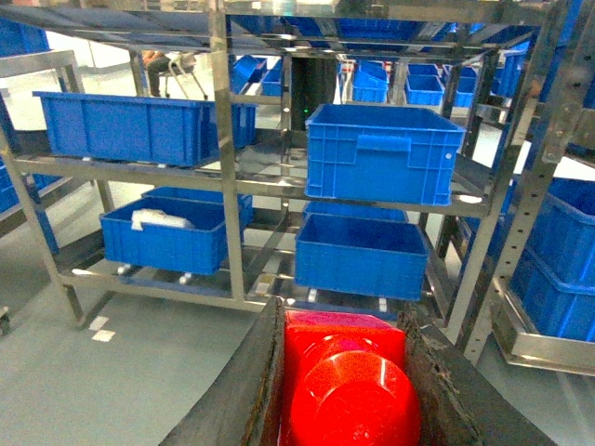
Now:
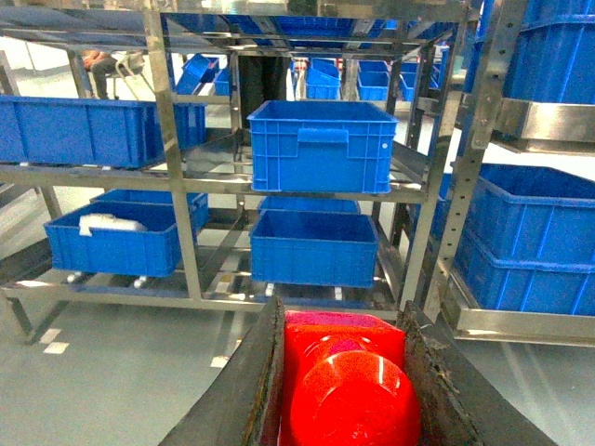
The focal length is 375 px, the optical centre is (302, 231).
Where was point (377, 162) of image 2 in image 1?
[439, 172]
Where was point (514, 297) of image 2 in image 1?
[579, 325]
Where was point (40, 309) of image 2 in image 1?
[91, 298]
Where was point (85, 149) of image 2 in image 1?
[144, 146]
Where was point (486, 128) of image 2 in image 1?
[561, 141]
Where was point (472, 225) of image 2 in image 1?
[534, 243]
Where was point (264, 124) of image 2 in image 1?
[323, 129]
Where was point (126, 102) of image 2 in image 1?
[185, 102]
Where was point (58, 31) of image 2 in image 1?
[123, 32]
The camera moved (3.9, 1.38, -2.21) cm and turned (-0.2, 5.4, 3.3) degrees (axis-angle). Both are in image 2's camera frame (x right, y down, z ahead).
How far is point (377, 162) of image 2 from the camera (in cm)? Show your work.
Same point in image 1: (439, 172)
Lens distortion: small
Corrected for the turn = (439, 172) rotated by (0.2, -5.4, -3.3) degrees = (397, 166)
Shift in x = 397 - 377 = 20 px
Pixels from centre = 397 - 302 = 95 px
Depth = (focal length × move right - pixels from centre × move ahead) / shift = (375 × 3.9 - 95 × (-2.21)) / 20 = (1462.5 - (-209.95)) / 20 = 1672.45 / 20 = 83.6 cm
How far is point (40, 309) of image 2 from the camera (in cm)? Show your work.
Same point in image 1: (91, 298)
Lens distortion: small
Corrected for the turn = (91, 298) rotated by (0.2, -5.4, -3.3) degrees = (46, 314)
Shift in x = 46 - 40 = 6 px, too small to triangulate
Depth by eye ≈ 150.7 cm
